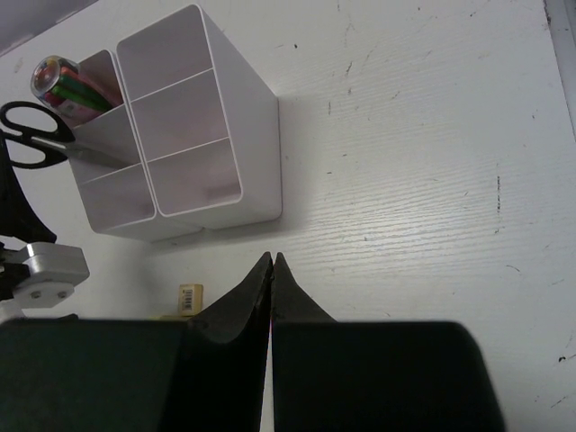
**I want to know how far pixel 263,184 is from the camera. (in m)**
0.320

**At what distance from the camera does pixel 339,74 appear, in m?**
0.356

**Give the depth of pixel 282,95 relative to the camera. (in m)**
0.382

**What is the depth value of pixel 444,82, in m?**
0.306

**How far from the camera would you say pixel 169,215 is, in m?**
0.322

**How much distance separates the camera from pixel 237,101, in m?**
0.295

**Measure how far pixel 339,74 and pixel 355,149 are from each other. (in m)**
0.087

**Could you estimate how far pixel 355,149 is from the camera, in m?**
0.331

